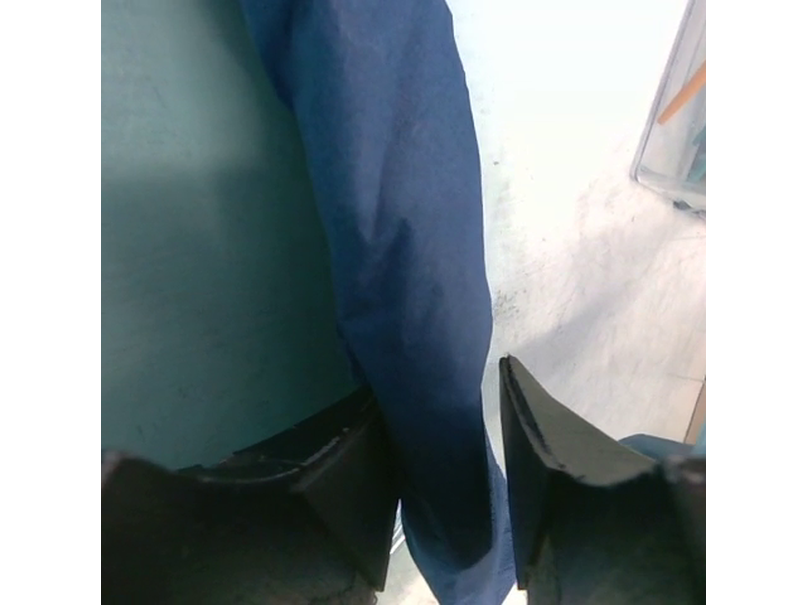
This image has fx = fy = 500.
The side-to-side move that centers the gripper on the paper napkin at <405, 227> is 0.8 cm left.
